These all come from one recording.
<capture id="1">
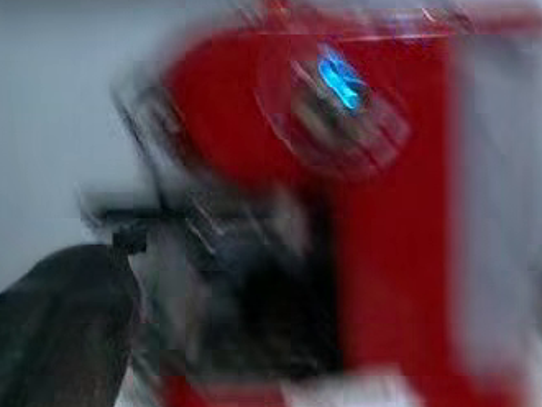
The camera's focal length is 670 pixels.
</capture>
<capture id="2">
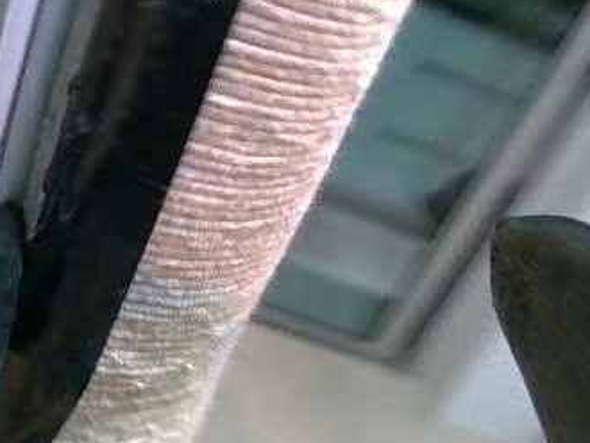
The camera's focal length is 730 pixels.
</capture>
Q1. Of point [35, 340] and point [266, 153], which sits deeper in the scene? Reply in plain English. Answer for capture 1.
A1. It's point [266, 153].

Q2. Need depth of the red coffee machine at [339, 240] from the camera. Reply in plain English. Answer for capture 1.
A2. 15.2 in.

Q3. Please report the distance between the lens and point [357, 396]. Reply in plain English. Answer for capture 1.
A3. It's about 15.3 in away.

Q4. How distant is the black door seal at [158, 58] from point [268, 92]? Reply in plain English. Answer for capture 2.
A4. Somewhere around 0.5 in.

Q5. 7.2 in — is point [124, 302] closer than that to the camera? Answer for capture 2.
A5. yes

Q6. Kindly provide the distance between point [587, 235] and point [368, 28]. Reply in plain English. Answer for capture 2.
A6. ~1.5 in

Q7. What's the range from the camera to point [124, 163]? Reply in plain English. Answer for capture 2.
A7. 3.2 in or so.

